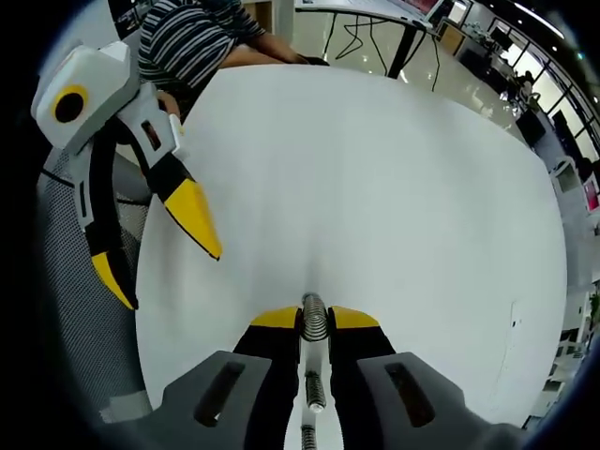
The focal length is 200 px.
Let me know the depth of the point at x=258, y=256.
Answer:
8 inches
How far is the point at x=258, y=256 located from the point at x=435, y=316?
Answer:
8 inches
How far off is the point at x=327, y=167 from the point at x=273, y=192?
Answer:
3 inches
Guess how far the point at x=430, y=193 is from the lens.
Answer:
9 inches
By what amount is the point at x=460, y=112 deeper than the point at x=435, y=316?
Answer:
5 inches
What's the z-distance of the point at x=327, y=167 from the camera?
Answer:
9 inches
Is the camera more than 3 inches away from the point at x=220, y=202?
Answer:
Yes
